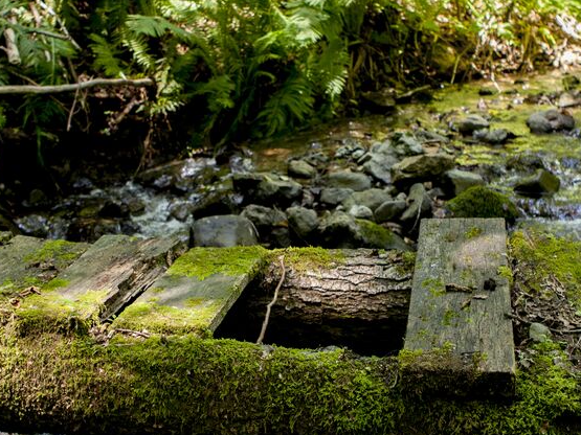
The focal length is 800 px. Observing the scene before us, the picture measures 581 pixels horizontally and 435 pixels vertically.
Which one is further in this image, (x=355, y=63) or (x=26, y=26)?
(x=355, y=63)

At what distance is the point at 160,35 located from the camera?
507 cm

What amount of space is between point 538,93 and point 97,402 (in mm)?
5571

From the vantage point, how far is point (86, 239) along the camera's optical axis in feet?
13.3

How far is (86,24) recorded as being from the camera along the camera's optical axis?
5306 millimetres

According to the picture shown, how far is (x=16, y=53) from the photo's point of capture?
185 inches

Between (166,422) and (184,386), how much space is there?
3.7 inches

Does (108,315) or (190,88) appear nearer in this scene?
(108,315)

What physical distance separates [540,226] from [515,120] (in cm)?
205

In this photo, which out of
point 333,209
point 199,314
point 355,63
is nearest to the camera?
point 199,314

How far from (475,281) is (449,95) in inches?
186

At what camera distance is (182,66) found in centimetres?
501

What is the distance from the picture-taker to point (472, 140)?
5.41 meters

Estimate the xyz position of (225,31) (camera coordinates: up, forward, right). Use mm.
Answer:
(1181, 5037, -412)

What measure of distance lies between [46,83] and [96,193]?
0.71 meters

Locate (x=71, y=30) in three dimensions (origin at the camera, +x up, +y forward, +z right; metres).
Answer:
(1.24, 5.24, -1.45)

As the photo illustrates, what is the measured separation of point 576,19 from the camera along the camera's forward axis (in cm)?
782

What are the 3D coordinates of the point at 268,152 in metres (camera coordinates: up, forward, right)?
(0.43, 5.26, -0.15)

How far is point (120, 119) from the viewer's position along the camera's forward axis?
16.6ft

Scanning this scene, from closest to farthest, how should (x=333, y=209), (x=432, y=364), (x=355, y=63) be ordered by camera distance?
(x=432, y=364)
(x=333, y=209)
(x=355, y=63)

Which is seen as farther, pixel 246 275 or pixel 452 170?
pixel 452 170

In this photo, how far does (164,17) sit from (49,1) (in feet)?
2.39

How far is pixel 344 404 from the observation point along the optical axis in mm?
1807
